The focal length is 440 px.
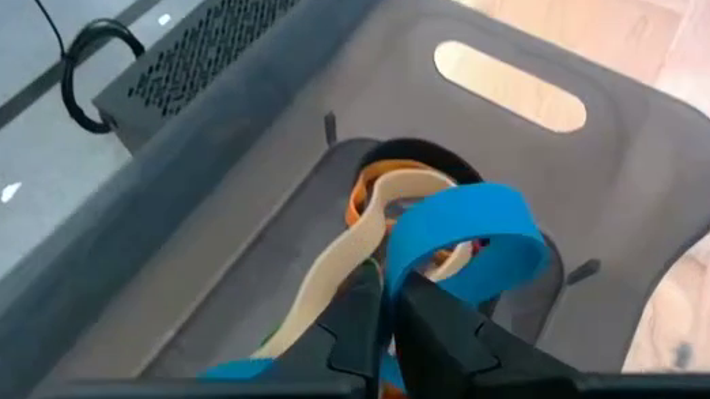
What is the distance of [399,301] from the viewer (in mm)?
93

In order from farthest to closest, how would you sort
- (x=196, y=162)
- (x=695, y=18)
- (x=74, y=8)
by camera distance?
(x=74, y=8) → (x=695, y=18) → (x=196, y=162)

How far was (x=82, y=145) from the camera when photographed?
1210mm

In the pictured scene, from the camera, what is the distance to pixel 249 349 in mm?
168

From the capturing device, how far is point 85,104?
1.258m

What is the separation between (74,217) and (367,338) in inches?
3.32

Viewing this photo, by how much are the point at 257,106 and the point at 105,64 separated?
4.731 ft

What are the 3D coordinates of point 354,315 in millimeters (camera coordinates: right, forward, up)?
(0, 76, -20)

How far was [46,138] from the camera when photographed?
121.6 cm

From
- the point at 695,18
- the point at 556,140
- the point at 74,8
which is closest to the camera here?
the point at 556,140

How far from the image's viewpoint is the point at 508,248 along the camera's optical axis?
0.115 metres

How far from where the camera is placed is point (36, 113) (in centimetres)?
125.6

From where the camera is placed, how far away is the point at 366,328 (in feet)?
0.234

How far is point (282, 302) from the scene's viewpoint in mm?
177

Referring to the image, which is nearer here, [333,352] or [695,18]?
[333,352]

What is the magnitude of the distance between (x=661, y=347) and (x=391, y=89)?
150 millimetres

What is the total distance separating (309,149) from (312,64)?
2.06 inches

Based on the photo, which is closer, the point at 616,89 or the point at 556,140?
the point at 616,89

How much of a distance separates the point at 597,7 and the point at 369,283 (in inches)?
10.38

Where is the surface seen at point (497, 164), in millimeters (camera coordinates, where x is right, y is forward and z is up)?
(57, 180, 14)

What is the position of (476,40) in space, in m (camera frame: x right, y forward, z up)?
(0.042, 0.152, 0.054)

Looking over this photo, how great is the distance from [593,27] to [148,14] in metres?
1.569

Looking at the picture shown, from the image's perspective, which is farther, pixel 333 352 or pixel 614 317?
pixel 614 317
